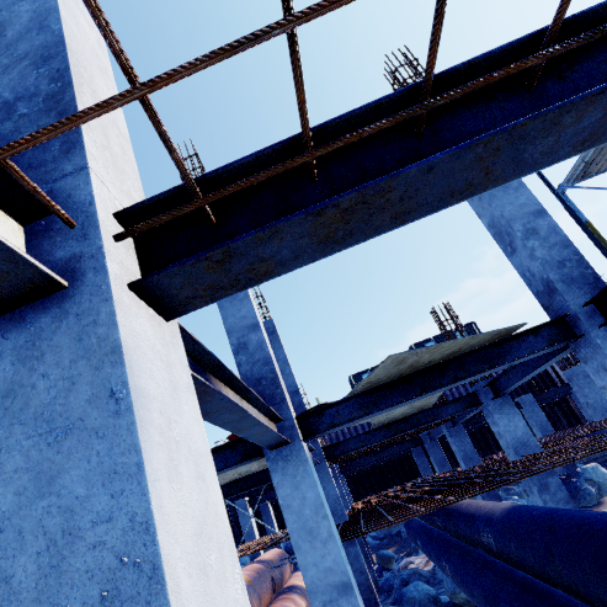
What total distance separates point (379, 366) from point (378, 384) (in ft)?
3.42

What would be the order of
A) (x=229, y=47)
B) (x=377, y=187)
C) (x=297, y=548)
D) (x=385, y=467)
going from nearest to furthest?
(x=229, y=47) < (x=377, y=187) < (x=297, y=548) < (x=385, y=467)

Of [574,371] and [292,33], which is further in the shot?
[574,371]

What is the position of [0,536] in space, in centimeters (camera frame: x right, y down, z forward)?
(-84, 64, 97)

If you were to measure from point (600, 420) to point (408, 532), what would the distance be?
7.91 meters

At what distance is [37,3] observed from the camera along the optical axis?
213cm

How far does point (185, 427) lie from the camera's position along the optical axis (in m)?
1.41

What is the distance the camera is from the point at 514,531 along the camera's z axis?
3966mm

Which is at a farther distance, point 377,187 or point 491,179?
point 491,179

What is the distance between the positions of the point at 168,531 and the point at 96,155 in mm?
1535

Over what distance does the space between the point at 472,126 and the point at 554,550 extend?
329 cm

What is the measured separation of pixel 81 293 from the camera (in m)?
1.28

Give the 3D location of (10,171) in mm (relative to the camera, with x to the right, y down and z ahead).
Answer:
(-890, -396, 1155)

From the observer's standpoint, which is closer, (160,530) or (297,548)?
(160,530)

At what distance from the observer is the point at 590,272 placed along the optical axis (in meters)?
6.37

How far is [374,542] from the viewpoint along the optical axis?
72.0 feet

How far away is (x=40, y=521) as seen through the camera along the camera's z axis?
0.97 metres

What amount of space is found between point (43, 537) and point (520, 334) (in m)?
6.65

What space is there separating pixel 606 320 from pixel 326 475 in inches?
273

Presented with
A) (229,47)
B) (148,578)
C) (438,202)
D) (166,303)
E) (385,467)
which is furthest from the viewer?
(385,467)

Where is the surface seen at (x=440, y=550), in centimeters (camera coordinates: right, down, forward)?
(252, 463, 720)

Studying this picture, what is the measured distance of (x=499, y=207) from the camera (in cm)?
707

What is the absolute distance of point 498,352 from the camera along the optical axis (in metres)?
6.28
